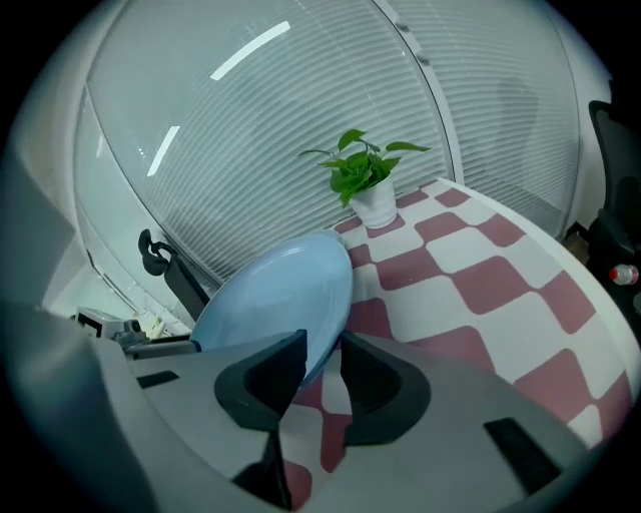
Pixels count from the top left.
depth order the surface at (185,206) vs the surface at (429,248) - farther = surface at (185,206)
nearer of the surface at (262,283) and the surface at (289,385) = surface at (289,385)
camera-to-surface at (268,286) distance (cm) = 24.6
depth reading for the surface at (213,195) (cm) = 45.1
